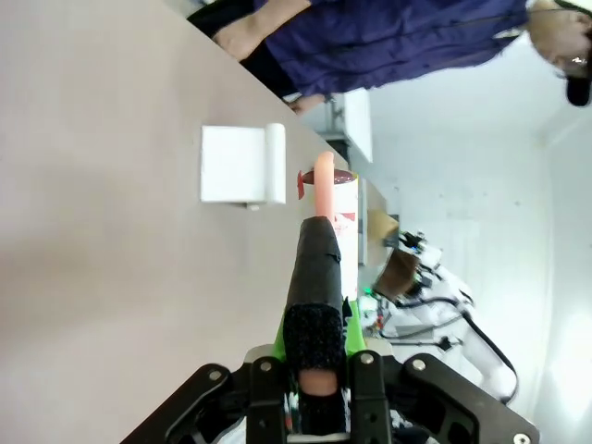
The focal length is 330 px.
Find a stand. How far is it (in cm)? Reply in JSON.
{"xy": [242, 166], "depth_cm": 43.8}
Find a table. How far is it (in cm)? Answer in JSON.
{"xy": [93, 185], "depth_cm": 26.7}
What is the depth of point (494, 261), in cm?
355.7
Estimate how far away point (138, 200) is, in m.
0.321
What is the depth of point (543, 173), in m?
3.201
